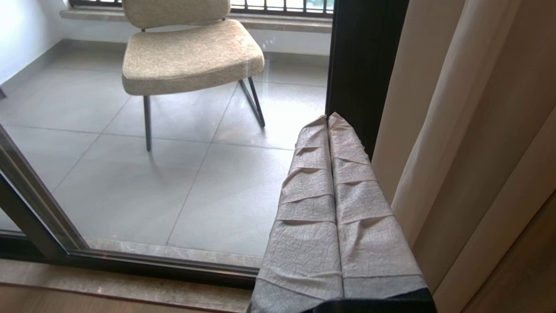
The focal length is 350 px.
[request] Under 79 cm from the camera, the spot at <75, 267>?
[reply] No.
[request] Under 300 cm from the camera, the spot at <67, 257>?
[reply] Yes.
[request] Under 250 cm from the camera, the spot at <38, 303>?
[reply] Yes.
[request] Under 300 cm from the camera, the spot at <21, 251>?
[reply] Yes.
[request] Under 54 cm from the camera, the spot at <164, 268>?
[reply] No.
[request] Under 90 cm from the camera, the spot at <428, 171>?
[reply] Yes.
